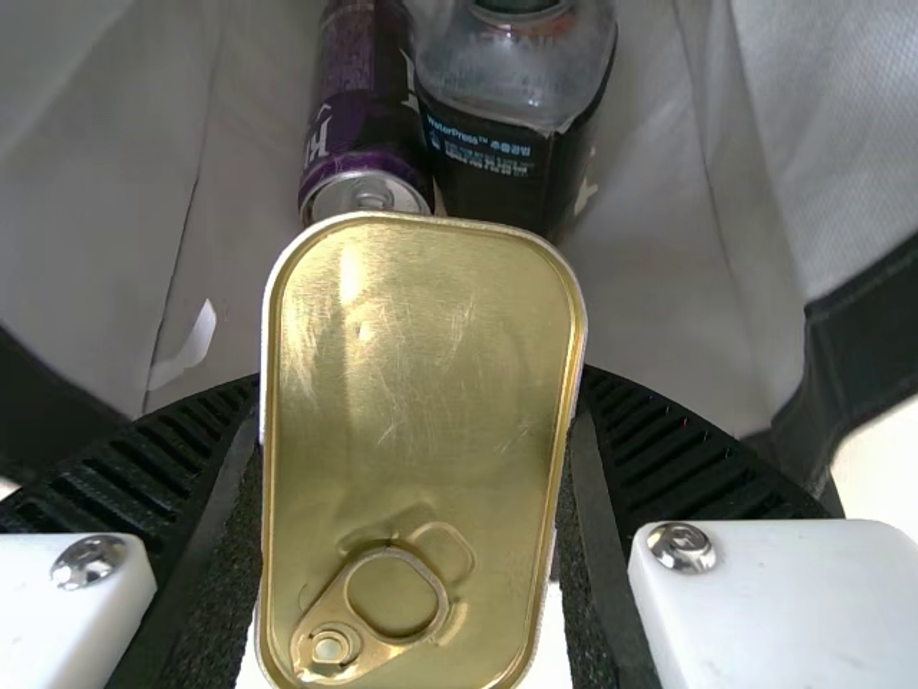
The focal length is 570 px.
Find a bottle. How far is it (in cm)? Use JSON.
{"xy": [511, 72], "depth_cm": 17.1}
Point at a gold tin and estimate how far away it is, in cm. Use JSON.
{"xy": [422, 348], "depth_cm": 10.0}
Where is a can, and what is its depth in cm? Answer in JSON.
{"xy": [383, 168], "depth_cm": 20.1}
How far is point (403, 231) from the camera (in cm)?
9.8
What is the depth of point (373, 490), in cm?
10.2
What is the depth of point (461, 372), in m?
0.101
